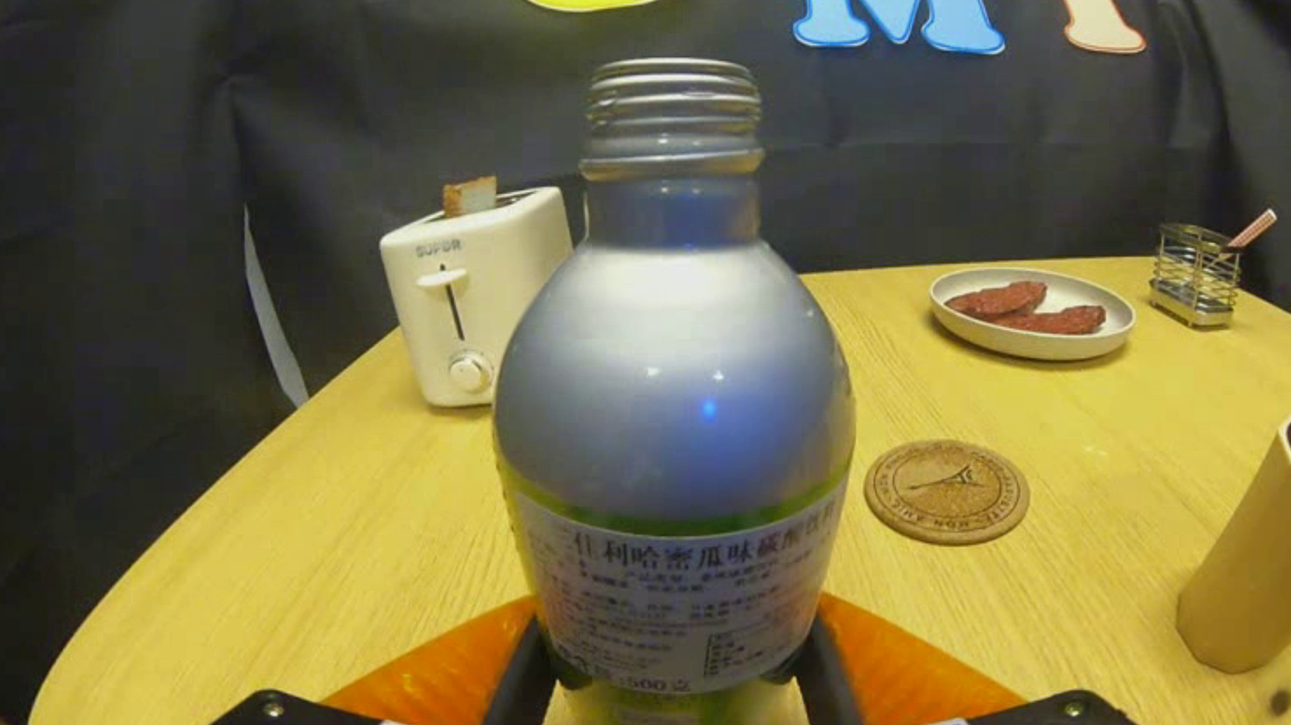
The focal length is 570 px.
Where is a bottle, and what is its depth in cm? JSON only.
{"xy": [673, 411], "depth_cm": 7.7}
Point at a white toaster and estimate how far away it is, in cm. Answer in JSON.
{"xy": [472, 262], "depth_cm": 38.3}
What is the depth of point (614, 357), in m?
0.078
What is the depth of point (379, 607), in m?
0.231
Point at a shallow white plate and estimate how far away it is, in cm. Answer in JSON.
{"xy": [1007, 341], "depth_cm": 39.9}
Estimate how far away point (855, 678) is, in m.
0.097
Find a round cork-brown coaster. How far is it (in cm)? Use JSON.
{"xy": [945, 490], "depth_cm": 27.4}
